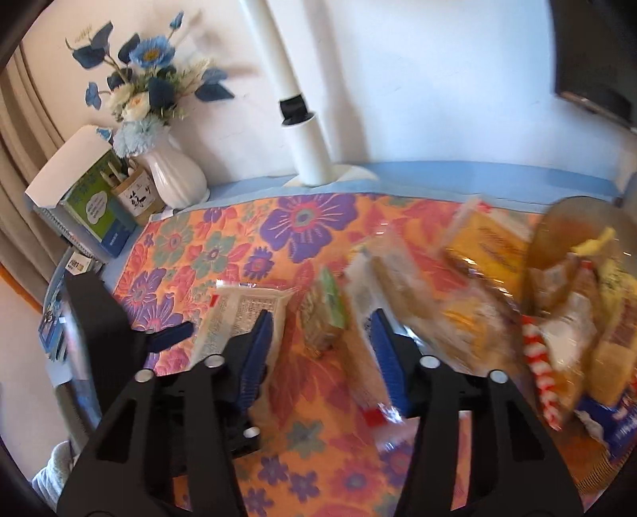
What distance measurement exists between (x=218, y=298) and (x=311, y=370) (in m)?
0.118

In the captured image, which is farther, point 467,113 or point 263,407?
point 467,113

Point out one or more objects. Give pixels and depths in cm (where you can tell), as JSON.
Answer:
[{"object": "yellow snack packet", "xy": [490, 246], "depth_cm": 18.8}, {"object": "small green-topped snack pack", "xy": [323, 314], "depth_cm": 17.7}, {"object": "amber glass bowl", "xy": [558, 238]}, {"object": "white lamp post", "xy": [305, 143], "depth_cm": 27.4}]

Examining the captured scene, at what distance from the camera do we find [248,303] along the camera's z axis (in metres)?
0.225

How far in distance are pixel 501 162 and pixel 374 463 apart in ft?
1.396

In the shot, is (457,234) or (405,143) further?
(405,143)

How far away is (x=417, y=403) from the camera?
6.2cm

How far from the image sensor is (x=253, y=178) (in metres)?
0.438

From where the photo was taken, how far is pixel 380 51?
218mm

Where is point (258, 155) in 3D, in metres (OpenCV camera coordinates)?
(-0.103, -0.174, 0.394)

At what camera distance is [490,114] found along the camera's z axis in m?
0.239

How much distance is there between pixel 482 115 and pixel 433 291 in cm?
26.4

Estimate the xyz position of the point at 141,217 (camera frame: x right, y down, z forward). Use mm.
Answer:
(-404, -88, 451)

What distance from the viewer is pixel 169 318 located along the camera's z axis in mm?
271

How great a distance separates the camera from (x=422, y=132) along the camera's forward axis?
0.985 ft

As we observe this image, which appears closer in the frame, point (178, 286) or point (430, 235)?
point (430, 235)

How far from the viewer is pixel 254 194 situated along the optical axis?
347 mm

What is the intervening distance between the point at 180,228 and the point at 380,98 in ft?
1.235
